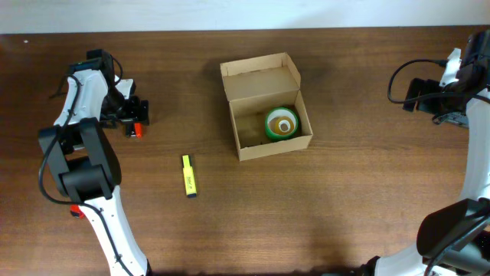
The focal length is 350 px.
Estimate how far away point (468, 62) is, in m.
0.598
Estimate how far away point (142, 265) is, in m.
0.678
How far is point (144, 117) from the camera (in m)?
0.896
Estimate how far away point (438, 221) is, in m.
0.477
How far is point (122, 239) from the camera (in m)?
0.634
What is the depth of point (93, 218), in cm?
60.7
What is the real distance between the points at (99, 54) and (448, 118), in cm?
76.0
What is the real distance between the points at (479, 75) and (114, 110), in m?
0.739
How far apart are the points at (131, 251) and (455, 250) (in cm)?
53.2
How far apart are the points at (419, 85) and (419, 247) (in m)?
0.352
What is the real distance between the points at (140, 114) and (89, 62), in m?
0.206
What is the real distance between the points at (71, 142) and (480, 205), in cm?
60.7
